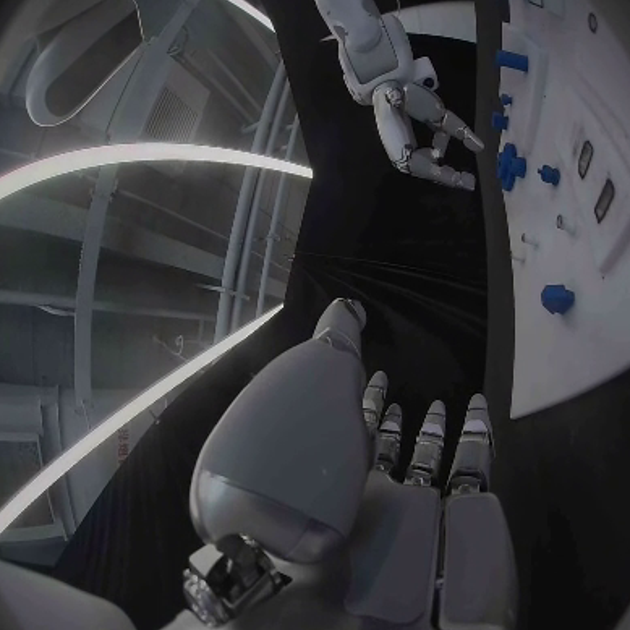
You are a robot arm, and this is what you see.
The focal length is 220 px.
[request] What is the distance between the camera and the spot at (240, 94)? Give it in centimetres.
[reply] 209 centimeters
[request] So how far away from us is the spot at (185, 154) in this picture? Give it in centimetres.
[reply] 121 centimeters
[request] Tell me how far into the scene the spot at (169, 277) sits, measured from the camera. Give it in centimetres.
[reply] 185 centimeters
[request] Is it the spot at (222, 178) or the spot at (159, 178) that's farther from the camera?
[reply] The spot at (222, 178)
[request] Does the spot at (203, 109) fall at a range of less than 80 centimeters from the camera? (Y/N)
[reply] N
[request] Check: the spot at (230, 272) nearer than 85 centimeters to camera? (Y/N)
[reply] N
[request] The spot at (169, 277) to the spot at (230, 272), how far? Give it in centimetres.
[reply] 61 centimeters
